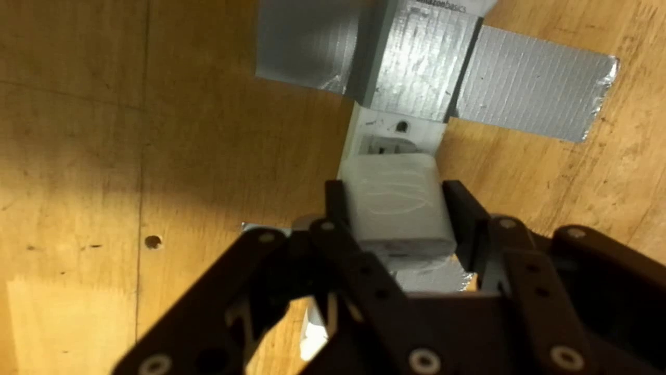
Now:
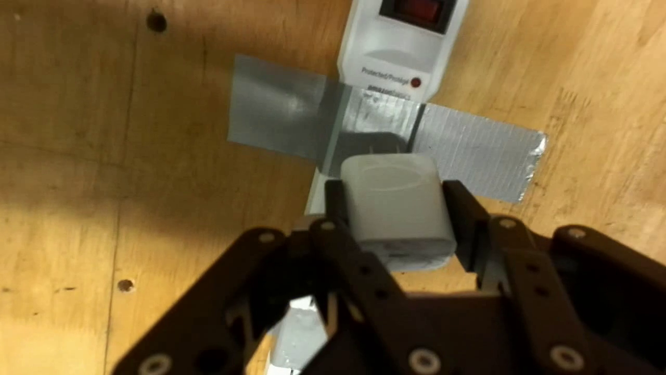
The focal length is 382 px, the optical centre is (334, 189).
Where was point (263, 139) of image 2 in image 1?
[295, 74]
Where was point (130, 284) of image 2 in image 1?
[157, 241]
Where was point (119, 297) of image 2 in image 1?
[147, 255]
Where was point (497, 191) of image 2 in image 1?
[557, 129]
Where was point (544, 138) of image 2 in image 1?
[615, 64]
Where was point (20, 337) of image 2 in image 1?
[49, 298]
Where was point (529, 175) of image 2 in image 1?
[596, 109]
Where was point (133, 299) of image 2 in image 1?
[161, 257]
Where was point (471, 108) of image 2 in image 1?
[531, 29]
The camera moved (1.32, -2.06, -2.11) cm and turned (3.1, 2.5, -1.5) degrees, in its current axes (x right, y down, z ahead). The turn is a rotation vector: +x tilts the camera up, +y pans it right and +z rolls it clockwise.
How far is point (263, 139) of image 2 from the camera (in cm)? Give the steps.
Same point in image 1: (295, 74)
Lens distortion: small
Without the rotation = (295, 74) rotated by (-3.1, -2.5, 1.5) degrees = (282, 94)
Parallax in y = 94 - 139 = -45 px
Pixels from centre = 94 - 189 = -95 px
Depth = (focal length * move down - pixels from centre * move ahead) / parallax = (382 * (-2.06) - (-95) * (-2.11)) / (-45) = (-786.92 - 200.45) / (-45) = -987.37 / (-45) = 21.9 cm
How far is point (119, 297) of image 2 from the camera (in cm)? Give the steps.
Same point in image 1: (147, 255)
Lens distortion: small
Without the rotation = (147, 255) rotated by (-3.1, -2.5, 1.5) degrees = (122, 273)
Parallax in y = 273 - 297 = -24 px
Pixels from centre = 273 - 189 = 84 px
Depth = (focal length * move down - pixels from centre * move ahead) / parallax = (382 * (-2.06) - 84 * (-2.11)) / (-24) = (-786.92 - (-177.24)) / (-24) = -609.68 / (-24) = 25.4 cm
